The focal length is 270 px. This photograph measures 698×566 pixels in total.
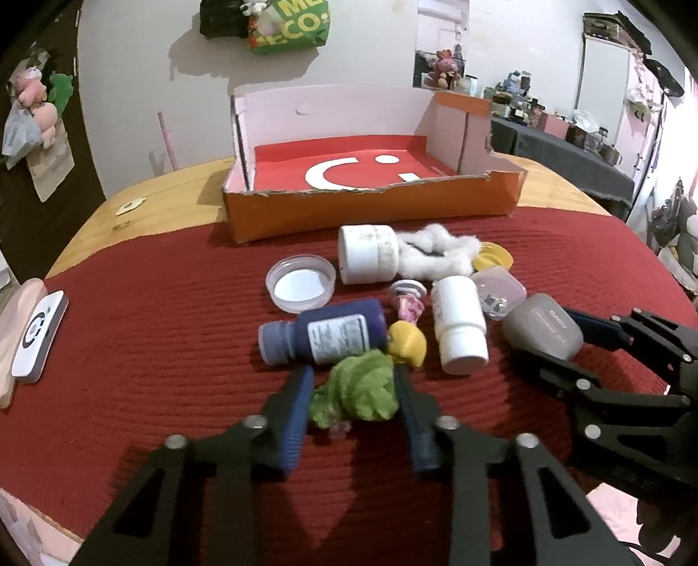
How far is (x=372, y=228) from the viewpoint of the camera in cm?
15.9

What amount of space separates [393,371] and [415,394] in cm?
1.6

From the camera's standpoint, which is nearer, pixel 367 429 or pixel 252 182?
pixel 367 429

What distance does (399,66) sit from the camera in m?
1.014

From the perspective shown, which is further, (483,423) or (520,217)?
(520,217)

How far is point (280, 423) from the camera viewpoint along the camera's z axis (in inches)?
2.99

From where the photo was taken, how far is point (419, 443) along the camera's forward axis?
2.65 inches

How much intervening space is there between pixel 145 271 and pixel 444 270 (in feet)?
0.772

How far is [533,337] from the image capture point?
12.0 centimetres

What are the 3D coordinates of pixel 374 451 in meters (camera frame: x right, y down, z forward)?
(0.011, 0.071, 0.100)

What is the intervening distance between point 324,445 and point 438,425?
0.055m

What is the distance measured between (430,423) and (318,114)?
375mm

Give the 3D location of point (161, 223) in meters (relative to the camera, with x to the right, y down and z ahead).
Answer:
(-0.212, -0.072, 0.253)

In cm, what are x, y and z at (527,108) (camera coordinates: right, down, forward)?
(94.1, -95.1, 100.6)

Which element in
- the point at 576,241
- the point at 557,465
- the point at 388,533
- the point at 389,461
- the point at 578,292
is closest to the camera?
the point at 557,465

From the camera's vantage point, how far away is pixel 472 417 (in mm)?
108

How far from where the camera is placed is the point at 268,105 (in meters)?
0.293

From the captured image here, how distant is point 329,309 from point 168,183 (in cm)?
40.7

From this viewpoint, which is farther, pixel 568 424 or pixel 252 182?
pixel 252 182

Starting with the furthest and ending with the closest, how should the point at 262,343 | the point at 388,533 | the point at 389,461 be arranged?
the point at 262,343 > the point at 389,461 > the point at 388,533

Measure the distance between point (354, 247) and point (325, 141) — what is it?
267 mm

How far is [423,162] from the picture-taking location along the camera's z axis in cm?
34.8

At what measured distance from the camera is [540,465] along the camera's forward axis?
0.048 metres
